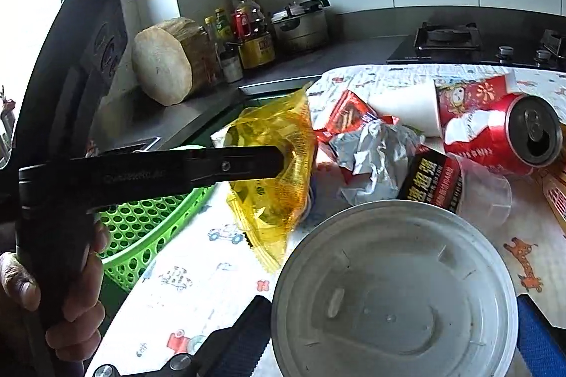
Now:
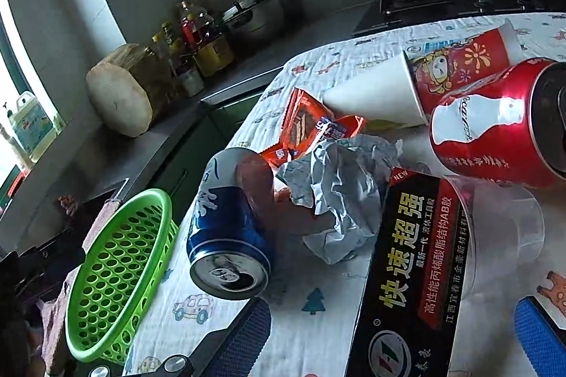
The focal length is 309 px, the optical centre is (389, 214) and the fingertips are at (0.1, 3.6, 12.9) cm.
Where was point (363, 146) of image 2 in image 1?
[400, 131]
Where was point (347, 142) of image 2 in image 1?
[390, 126]
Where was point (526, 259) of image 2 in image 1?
[497, 221]
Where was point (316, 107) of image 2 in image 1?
[363, 106]
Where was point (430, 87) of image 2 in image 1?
[449, 108]
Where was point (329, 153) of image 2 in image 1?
[380, 126]
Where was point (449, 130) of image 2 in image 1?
[457, 134]
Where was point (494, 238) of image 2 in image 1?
[477, 198]
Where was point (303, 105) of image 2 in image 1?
[352, 102]
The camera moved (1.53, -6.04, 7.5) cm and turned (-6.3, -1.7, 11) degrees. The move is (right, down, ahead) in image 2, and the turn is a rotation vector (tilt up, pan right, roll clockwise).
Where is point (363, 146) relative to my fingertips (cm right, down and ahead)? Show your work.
Match in image 1: (400, 131)
Lens distortion: small
Without the rotation = (400, 131) rotated by (6.3, 1.7, -11) degrees = (390, 92)
Disparity in y = 92 − 146 = -54 px
Pixels from centre = 92 − 214 = -122 px
Depth = (focal length × move down − pixels from centre × move ahead) ÷ disparity = (309 × (-6.04) − (-122) × 7.5) ÷ (-54) = (-1866.36 − (-915)) ÷ (-54) = -951.36 ÷ (-54) = 17.6 cm
Right of the camera = (x − centre x) × depth ÷ focal length = (363 − 389) × 17.6 ÷ 309 = -1.5 cm
Down from the camera = (y − centre y) × depth ÷ focal length = (146 − 214) × 17.6 ÷ 309 = -3.9 cm
From the fingertips = (right, down, depth) − fingertips = (-1.5, -3.9, 17.6) − (0.1, 3.6, 12.9) = (-1.6, -7.5, 4.7) cm
Between the fingers? no
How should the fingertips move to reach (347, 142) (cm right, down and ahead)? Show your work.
Match in image 1: (390, 126)
Lens distortion: small
Without the rotation = (390, 126) rotated by (6.3, 1.7, -11) degrees = (379, 89)
Disparity in y = 89 − 142 = -53 px
Pixels from centre = 89 − 214 = -125 px
Depth = (focal length × move down − pixels from centre × move ahead) ÷ disparity = (309 × (-6.04) − (-125) × 7.5) ÷ (-53) = (-1866.36 − (-937.5)) ÷ (-53) = -928.86 ÷ (-53) = 17.5 cm
Right of the camera = (x − centre x) × depth ÷ focal length = (347 − 389) × 17.5 ÷ 309 = -2.4 cm
Down from the camera = (y − centre y) × depth ÷ focal length = (142 − 214) × 17.5 ÷ 309 = -4.1 cm
From the fingertips = (right, down, depth) − fingertips = (-2.4, -4.1, 17.5) − (0.1, 3.6, 12.9) = (-2.5, -7.7, 4.6) cm
Between the fingers? no
